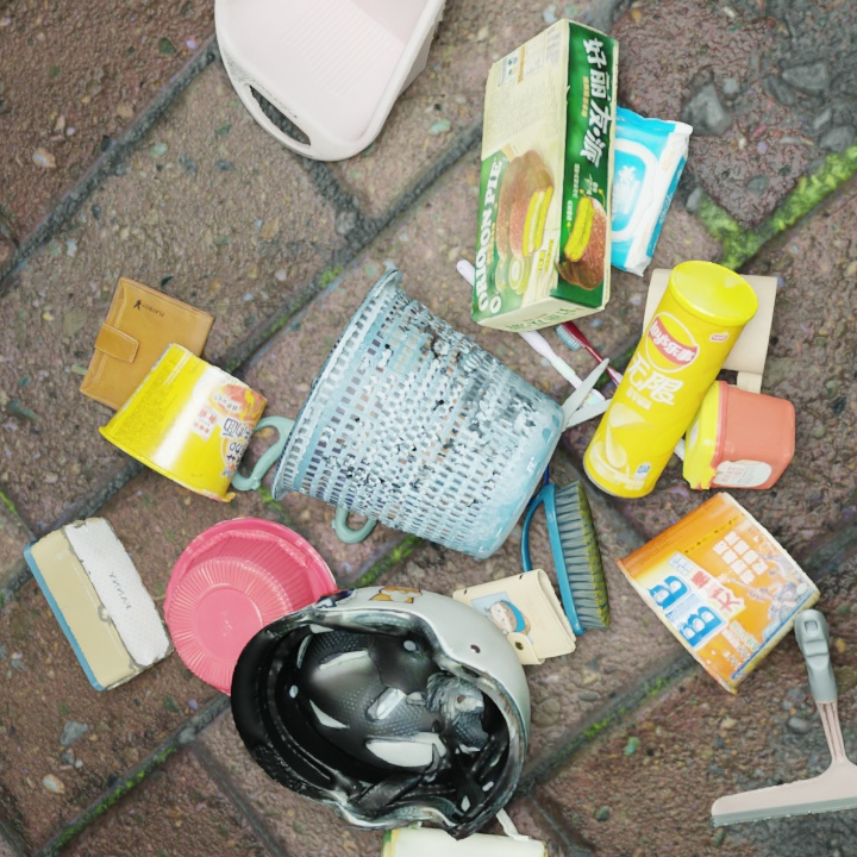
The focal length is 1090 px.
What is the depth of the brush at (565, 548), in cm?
100.6
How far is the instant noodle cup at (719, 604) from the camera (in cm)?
93.4
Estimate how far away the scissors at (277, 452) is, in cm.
108.2
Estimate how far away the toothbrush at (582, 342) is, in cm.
100.0
